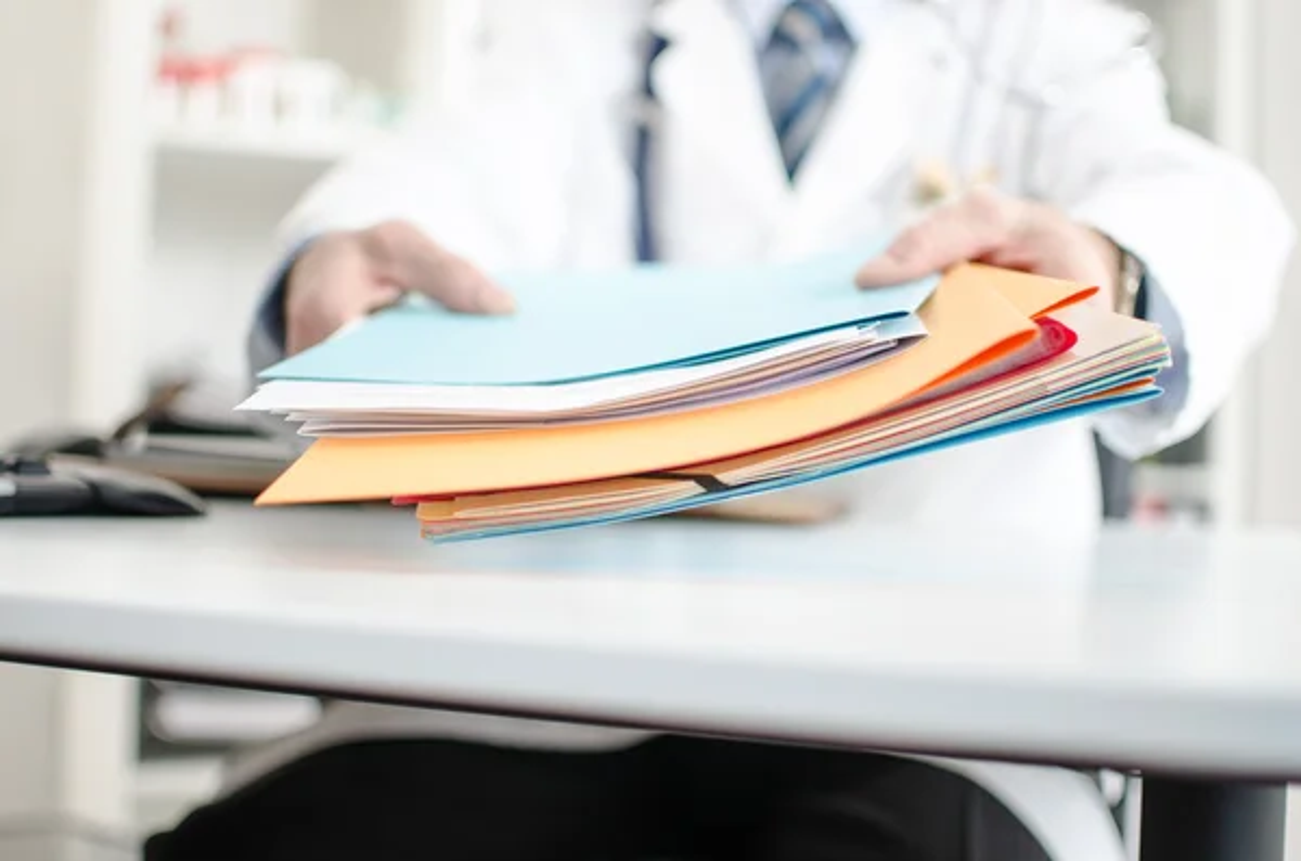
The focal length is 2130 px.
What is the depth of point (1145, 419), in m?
1.150
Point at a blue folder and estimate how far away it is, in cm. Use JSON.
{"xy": [918, 447], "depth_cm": 78.4}
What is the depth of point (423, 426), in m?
0.816
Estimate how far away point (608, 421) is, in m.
0.803
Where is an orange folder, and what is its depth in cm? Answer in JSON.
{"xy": [694, 434], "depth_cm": 78.9}
